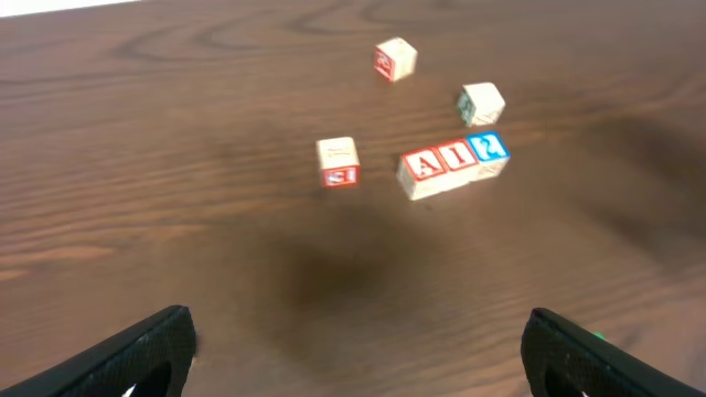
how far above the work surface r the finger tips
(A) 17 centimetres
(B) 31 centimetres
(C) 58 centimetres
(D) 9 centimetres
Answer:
A
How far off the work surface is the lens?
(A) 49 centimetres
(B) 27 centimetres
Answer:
B
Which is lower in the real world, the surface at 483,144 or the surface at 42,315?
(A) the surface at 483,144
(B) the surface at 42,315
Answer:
B
